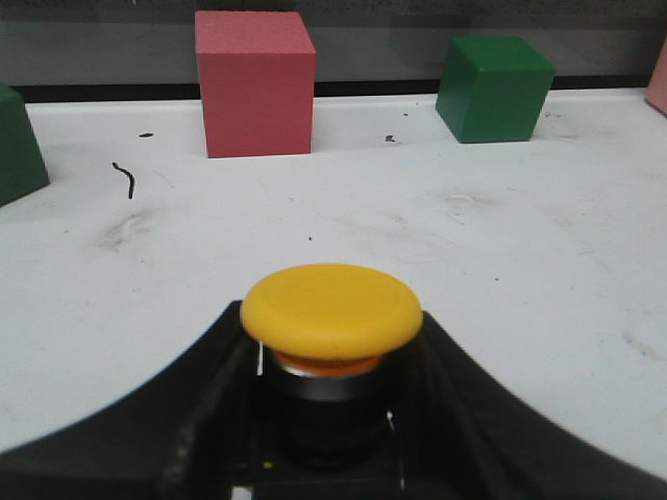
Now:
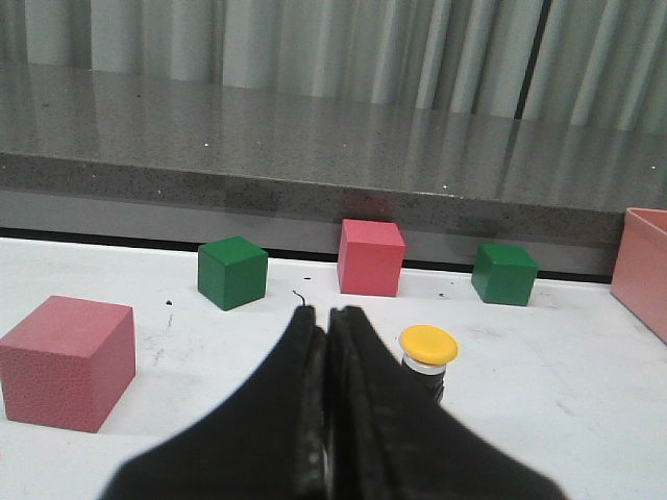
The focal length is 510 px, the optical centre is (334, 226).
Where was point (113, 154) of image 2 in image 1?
out of view
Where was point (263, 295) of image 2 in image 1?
[45, 181]
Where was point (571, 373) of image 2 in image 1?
[629, 260]
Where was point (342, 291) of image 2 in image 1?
[209, 153]
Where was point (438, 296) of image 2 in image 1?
[384, 141]
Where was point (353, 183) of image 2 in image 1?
out of view
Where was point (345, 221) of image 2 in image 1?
[200, 15]
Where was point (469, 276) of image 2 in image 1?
[433, 99]
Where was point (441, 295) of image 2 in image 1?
[389, 138]
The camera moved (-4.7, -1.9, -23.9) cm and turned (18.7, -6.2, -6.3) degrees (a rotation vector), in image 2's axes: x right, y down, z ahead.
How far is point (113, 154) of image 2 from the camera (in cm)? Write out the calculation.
In image 1: out of view, so can't triangulate
Depth ≈ 56.7 cm
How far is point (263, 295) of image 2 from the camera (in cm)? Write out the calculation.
In image 1: (45, 181)
Lens distortion: small
Corrected for the turn = (45, 181) rotated by (-18.7, 6.2, 6.3) degrees = (108, 320)
Shift in x = 108 - 263 = -155 px
Pixels from centre = 108 - 334 = -226 px
Depth = (focal length · move right - pixels from centre · move ahead) / shift = (510 · (-4.7) - (-226) · (-23.9)) / (-155) = (-2397 - 5401.4) / (-155) = -7798.4 / (-155) = 50.3 cm
